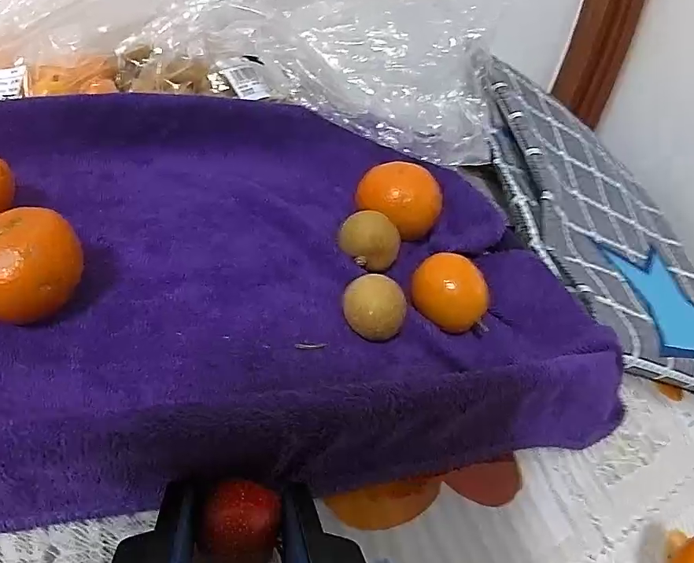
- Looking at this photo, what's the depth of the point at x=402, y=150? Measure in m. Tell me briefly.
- The range from the camera to the point at x=402, y=150 is 0.280 m.
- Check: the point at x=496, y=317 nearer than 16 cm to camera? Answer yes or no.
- no
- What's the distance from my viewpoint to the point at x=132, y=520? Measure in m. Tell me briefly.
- The distance from the camera to the point at x=132, y=520 is 0.105 m.
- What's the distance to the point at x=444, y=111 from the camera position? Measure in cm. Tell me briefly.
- In this image, the depth of the point at x=444, y=111 is roughly 31.4 cm.
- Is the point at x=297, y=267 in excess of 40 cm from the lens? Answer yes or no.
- no
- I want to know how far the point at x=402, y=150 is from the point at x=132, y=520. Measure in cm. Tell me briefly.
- Measured in 3D, the distance from the point at x=402, y=150 to the point at x=132, y=520 is 24.1 cm.
